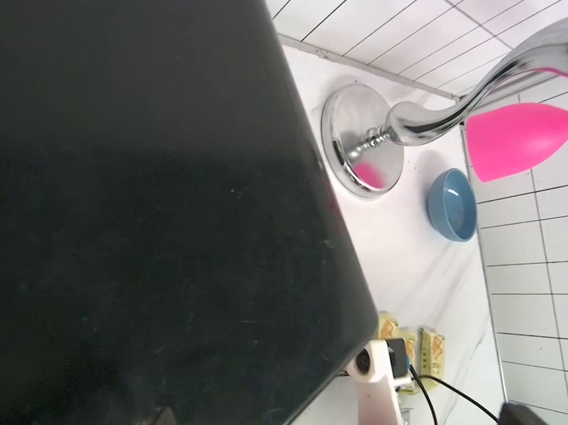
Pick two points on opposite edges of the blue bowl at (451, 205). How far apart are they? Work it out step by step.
Actual span ≈ 11.7 cm
Edge pixels: (451, 169), (451, 240)
Span in pixels = 240 - 169 = 71 px
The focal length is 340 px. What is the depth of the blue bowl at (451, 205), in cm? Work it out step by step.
Depth = focal length · actual span / span in pixels = 340 · 11.7 / 71 = 56.0 cm
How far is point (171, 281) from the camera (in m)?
0.13
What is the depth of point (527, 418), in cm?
8.4
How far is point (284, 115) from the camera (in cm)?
17.7
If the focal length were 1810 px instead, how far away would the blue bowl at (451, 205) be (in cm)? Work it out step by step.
Depth = focal length · actual span / span in pixels = 1810 · 11.7 / 71 = 298.3 cm
